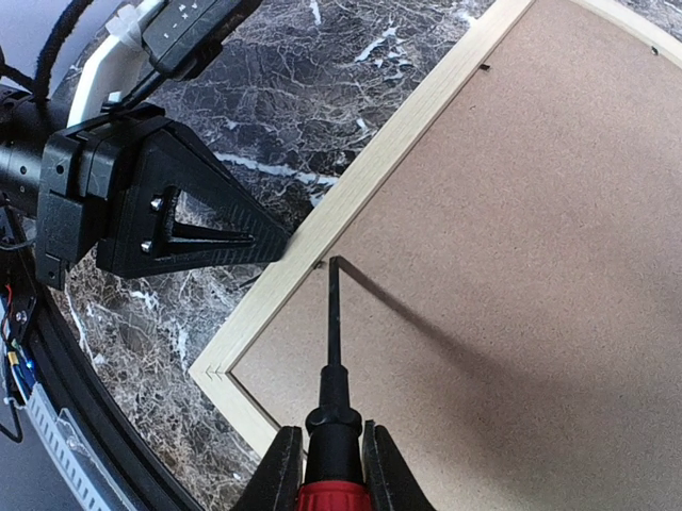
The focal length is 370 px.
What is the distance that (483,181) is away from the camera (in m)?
0.160

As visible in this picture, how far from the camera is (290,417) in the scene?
16.8 centimetres

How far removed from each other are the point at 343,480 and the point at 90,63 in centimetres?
15.7

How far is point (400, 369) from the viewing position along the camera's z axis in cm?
15.7

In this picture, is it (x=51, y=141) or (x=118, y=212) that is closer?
(x=51, y=141)

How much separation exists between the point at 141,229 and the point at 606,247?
0.207m

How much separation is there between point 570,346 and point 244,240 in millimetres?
158

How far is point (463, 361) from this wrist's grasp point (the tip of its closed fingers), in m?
0.079

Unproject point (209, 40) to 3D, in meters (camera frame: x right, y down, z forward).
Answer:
(-0.048, -0.084, 0.120)

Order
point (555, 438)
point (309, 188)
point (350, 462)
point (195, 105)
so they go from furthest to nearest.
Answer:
point (195, 105) → point (309, 188) → point (555, 438) → point (350, 462)

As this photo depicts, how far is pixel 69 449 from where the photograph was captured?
0.758 feet

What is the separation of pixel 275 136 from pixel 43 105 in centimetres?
14.1

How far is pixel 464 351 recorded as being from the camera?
0.489ft

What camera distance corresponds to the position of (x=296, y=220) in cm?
20.7

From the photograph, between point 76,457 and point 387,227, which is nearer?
point 387,227

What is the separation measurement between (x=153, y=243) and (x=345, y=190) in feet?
0.310

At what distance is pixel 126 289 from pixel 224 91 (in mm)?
165

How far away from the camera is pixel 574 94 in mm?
152

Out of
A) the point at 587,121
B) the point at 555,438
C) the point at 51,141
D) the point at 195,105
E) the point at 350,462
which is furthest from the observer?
the point at 195,105

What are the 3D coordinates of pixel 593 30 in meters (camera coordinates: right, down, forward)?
(0.160, -0.138, 0.153)

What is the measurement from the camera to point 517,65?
0.165m

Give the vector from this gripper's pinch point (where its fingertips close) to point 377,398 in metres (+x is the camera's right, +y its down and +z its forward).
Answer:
(0.021, 0.013, 0.063)

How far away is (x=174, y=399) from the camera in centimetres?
21.0

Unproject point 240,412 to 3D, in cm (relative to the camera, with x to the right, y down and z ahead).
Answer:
(-4.7, 8.1, 17.4)

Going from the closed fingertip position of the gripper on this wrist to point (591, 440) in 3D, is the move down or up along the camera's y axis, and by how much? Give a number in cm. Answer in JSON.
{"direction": "down", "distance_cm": 3.1}

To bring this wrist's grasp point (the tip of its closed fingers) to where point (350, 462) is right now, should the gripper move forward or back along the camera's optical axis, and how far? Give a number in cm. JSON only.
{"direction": "back", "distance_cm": 2.2}

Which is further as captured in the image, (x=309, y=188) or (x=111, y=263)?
(x=309, y=188)
